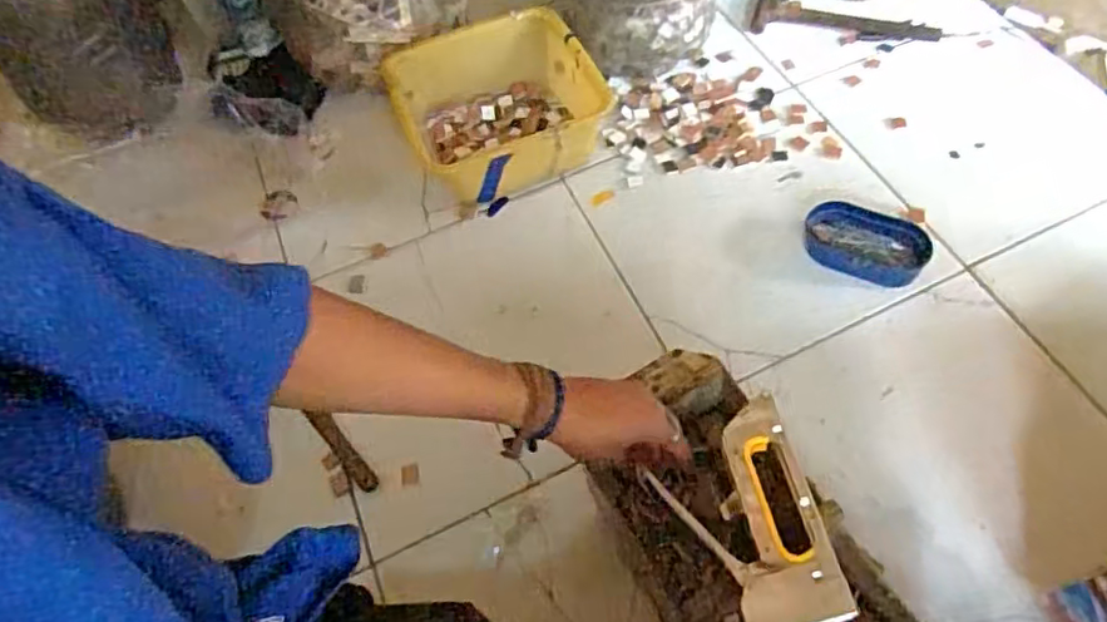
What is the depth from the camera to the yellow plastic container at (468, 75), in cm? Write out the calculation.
Edges: (406, 139), (599, 69)
Real size parallel to the image plane ≈ 29.7 cm
Apparent size = √((599 - 406)² + (139 - 69)²) = 205 px
Focal length ≈ 740 px
Depth = focal length × real size / apparent size = 740 × 29.7 / 205 = 107.2 cm
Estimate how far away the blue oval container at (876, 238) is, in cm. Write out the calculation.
Edges: (803, 221), (930, 259)
Real size parallel to the image plane ≈ 17.3 cm
Apparent size = √((930 - 803)² + (259 - 221)²) = 133 px
Depth = focal length × real size / apparent size = 740 × 17.3 / 133 = 96.3 cm
